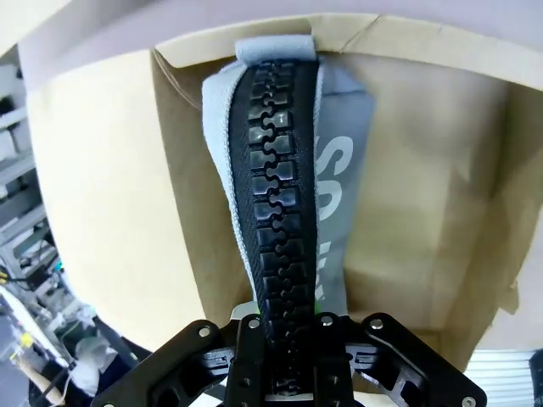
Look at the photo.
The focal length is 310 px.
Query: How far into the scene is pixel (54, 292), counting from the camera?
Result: Around 161.0 centimetres
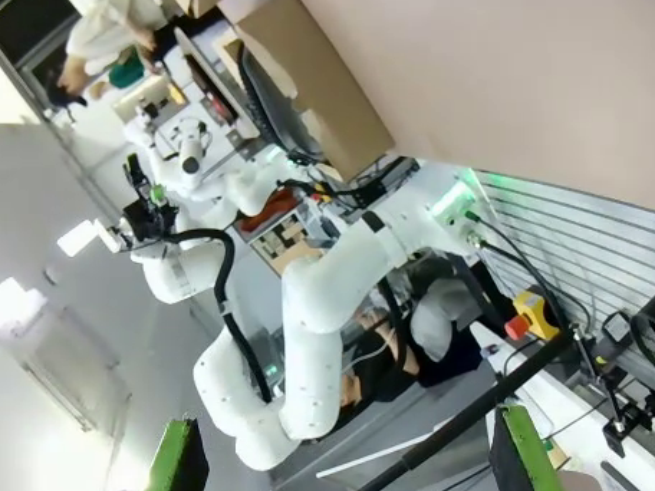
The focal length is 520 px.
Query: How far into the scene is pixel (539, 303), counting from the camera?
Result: Around 90.6 centimetres
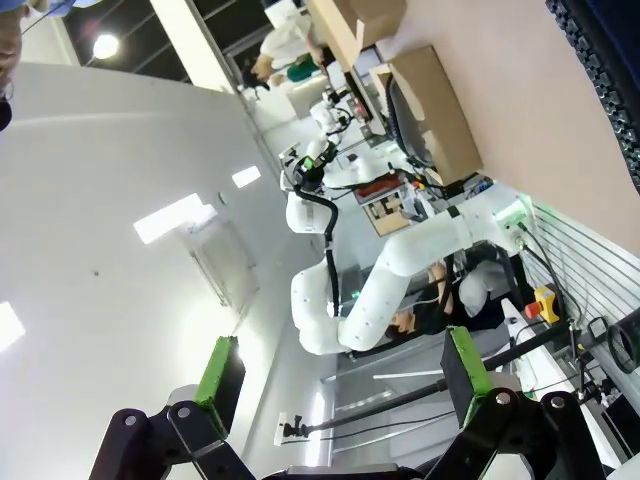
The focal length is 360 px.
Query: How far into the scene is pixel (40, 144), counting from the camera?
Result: Around 177.0 centimetres
